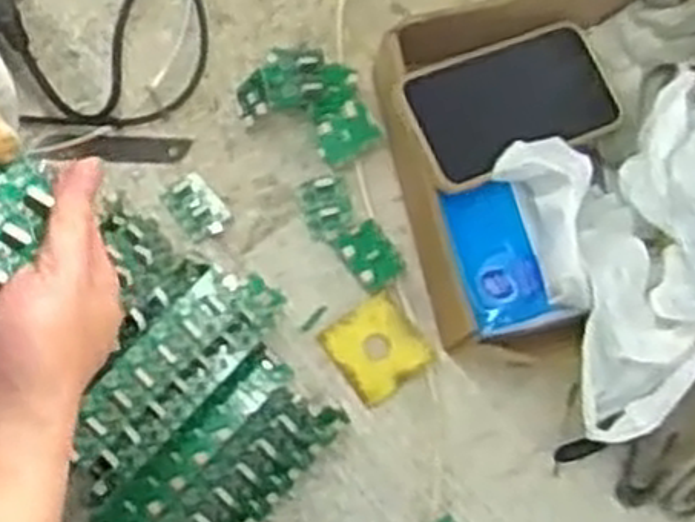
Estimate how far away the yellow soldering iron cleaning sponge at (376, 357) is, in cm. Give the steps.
Opposite edges: (345, 313), (401, 387)
True span: about 5.9 cm
Apparent span = sqrt((401 - 345)^2 + (387 - 313)^2) = 93 px
Focal length: about 1140 px
Depth = focal length * true span / apparent span = 1140 * 5.9 / 93 = 72.3 cm
